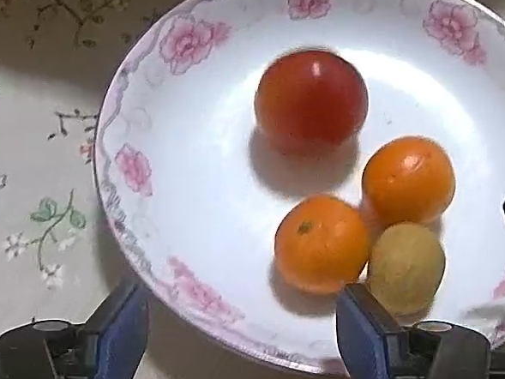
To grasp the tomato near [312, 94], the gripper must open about 4 cm.
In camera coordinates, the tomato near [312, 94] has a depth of 22 cm.
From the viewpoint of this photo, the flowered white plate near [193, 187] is 24 cm away.
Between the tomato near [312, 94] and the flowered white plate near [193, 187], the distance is 6 cm.
